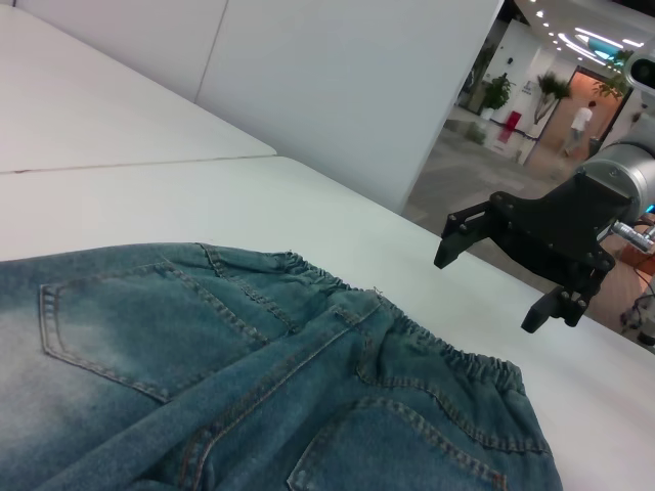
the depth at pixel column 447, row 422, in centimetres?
From the viewpoint of this photo, pixel column 447, row 422 is 37.5 centimetres away.
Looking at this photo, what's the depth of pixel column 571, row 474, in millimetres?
Pixel column 571, row 474 appears at a camera distance of 435 millimetres.
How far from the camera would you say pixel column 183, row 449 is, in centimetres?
From the viewpoint of this photo, pixel column 183, row 449 is 26.3 centimetres away.
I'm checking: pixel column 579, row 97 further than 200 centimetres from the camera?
Yep.
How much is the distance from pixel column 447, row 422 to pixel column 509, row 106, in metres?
The real-world distance between pixel column 447, row 422 and pixel column 509, row 106 is approximately 5.279 metres.
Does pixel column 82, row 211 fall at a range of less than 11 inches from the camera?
Nope.
